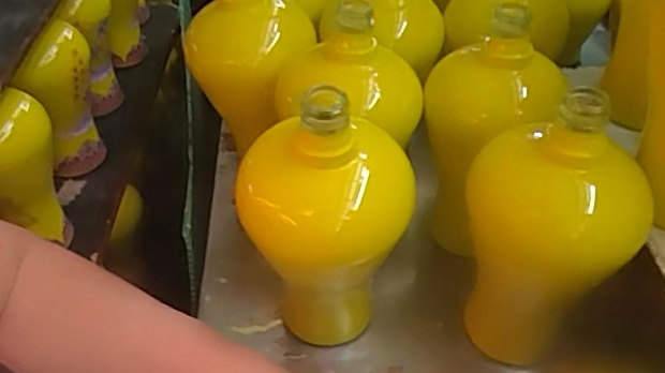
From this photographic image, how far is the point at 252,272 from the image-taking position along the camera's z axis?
52.4 centimetres

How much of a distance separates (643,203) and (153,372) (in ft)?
0.941

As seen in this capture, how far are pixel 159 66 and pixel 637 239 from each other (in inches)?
32.52

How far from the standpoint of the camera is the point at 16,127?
0.557 meters

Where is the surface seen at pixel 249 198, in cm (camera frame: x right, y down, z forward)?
(-5.1, 0.8, 38.5)

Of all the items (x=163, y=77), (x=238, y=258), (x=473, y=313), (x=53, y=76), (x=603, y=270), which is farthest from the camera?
(x=163, y=77)

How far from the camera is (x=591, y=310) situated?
0.457 meters

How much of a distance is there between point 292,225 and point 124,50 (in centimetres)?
60.3

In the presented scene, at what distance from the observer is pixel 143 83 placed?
3.022ft

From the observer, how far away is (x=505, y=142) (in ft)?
1.296

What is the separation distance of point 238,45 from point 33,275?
22.2cm

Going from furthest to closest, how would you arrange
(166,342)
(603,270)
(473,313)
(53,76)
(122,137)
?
(122,137)
(53,76)
(473,313)
(603,270)
(166,342)

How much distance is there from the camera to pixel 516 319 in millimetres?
437

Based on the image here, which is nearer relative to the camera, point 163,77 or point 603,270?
point 603,270

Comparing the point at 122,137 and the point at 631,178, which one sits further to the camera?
the point at 122,137

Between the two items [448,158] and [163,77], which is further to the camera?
[163,77]

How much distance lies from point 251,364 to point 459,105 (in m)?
0.236

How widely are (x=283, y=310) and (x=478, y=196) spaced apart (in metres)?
0.170

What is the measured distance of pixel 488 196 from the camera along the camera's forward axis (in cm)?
39.5

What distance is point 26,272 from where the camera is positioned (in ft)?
1.219

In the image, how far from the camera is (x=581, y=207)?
0.355 metres

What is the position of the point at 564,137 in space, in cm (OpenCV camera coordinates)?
(13.1, -2.7, 35.3)

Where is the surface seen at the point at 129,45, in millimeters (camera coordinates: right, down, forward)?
(-280, -194, 863)
